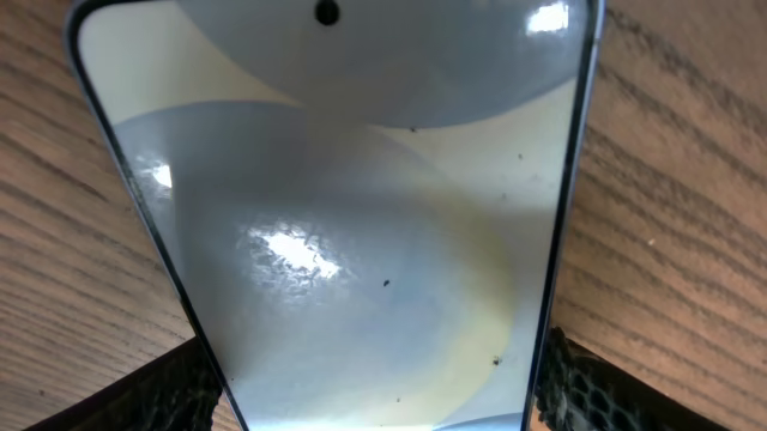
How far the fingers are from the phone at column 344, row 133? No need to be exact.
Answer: About 6 cm.
